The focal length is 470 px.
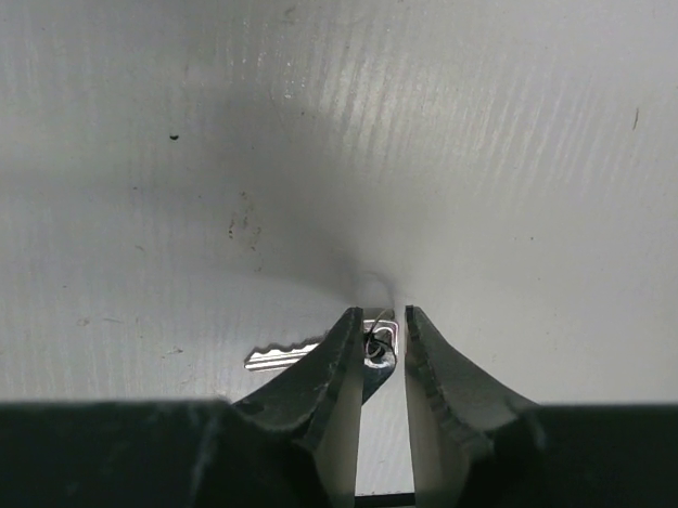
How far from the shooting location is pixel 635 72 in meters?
0.141

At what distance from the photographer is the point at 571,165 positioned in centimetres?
15.0

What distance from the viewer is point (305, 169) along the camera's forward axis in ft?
0.453

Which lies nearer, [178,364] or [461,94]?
[461,94]

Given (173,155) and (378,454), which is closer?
(173,155)

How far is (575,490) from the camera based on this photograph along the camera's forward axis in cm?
2.8

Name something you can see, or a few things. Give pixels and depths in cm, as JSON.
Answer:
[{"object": "key", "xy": [279, 354], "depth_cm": 16.1}, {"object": "table", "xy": [577, 158], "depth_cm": 15.0}]

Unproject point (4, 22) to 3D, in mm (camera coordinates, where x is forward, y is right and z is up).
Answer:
(115, -76, 53)

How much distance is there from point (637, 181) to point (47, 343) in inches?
7.86

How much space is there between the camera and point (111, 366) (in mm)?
153

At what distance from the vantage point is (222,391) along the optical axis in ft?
0.536

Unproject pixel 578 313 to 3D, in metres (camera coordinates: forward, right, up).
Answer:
(0.176, 0.095, -0.024)

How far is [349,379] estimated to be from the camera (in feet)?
0.326

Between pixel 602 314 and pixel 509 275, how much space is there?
0.050 metres

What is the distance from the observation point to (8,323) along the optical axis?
0.143 metres

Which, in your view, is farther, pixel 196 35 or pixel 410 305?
pixel 410 305

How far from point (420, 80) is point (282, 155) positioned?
45 mm

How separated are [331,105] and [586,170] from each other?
8.9 centimetres
